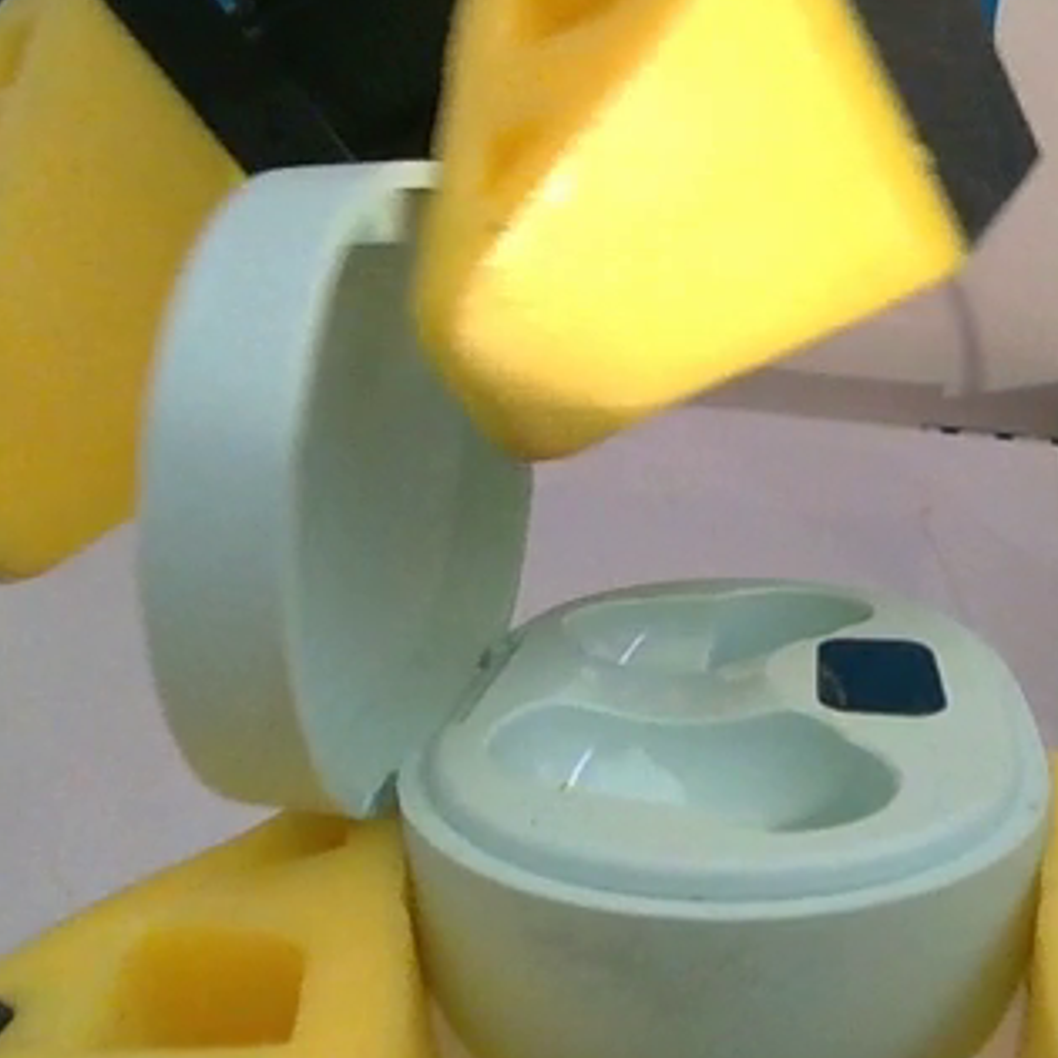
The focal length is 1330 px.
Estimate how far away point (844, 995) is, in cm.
6.5
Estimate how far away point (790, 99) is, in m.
0.085
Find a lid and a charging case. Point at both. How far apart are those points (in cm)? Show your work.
Lid: at (277, 515), depth ≈ 6.8 cm
Charging case: at (713, 881), depth ≈ 6.3 cm
Offset across the image ≈ 2.8 cm
Depth offset = 6.8 - 6.3 = 0.5 cm
Total distance = √(offset across the image² + depth offset²) = √(2.8² + 0.5²) = 2.8 cm
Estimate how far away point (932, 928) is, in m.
0.065
